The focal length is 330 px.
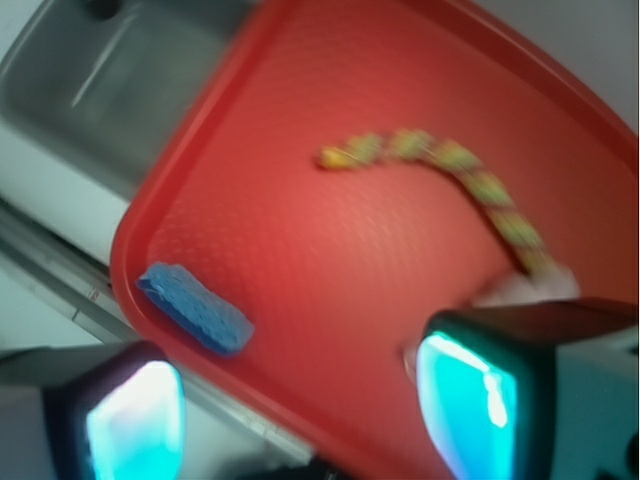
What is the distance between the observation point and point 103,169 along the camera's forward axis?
0.209 metres

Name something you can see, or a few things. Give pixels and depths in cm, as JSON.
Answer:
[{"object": "plush", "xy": [524, 287], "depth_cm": 19.3}]

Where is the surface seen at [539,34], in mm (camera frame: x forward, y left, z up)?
(219, -172, 154)

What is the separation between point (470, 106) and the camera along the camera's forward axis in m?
0.215

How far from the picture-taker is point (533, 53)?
0.695 ft

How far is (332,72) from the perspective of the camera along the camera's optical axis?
21.3cm

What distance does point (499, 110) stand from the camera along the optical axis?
0.216 metres

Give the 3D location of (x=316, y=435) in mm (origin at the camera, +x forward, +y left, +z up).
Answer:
(195, -8, -115)

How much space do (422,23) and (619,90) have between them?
16.2 centimetres

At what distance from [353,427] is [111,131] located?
247mm

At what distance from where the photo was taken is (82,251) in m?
0.204

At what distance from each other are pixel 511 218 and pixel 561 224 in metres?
0.045

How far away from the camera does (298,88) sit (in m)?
0.212

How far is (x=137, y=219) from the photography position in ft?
0.625

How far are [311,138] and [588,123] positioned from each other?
20.0 centimetres
